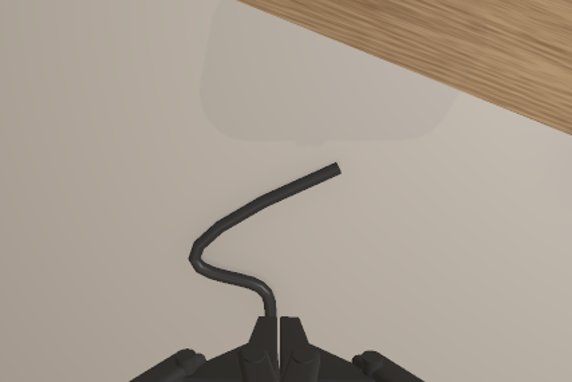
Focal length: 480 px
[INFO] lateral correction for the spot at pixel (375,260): Right.
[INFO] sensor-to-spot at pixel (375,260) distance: 24.6 centimeters.
